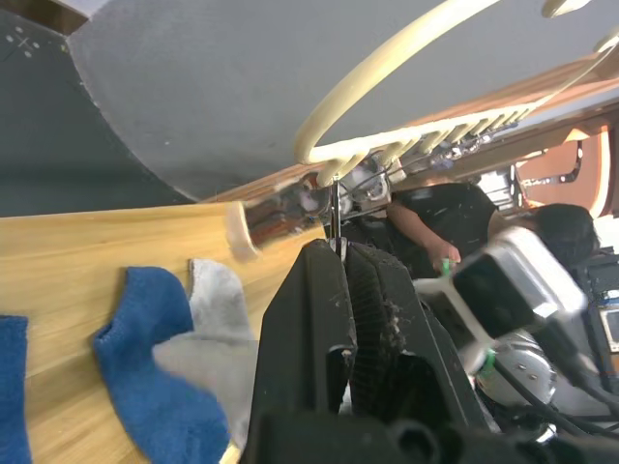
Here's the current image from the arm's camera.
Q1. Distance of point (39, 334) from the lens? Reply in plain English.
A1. Maybe 0.262 m.

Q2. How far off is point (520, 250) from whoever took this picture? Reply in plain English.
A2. About 0.162 m from the camera.

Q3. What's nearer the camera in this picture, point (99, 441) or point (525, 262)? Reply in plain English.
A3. Point (525, 262) is closer.

